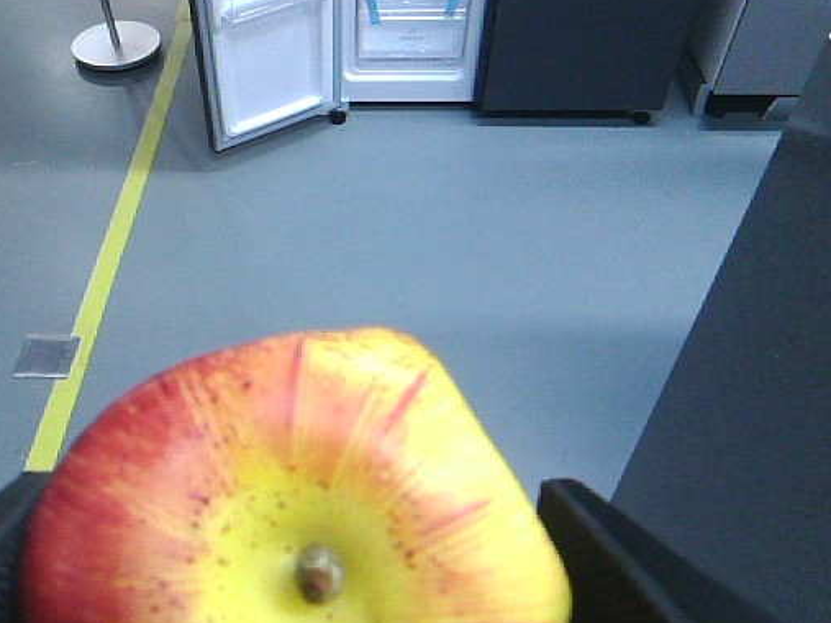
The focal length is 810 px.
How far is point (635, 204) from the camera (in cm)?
193.4
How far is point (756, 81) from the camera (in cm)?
206.0
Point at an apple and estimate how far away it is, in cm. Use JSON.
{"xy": [290, 553], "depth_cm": 10.1}
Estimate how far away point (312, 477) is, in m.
0.10
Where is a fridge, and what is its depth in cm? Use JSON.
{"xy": [300, 41], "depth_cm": 198.8}
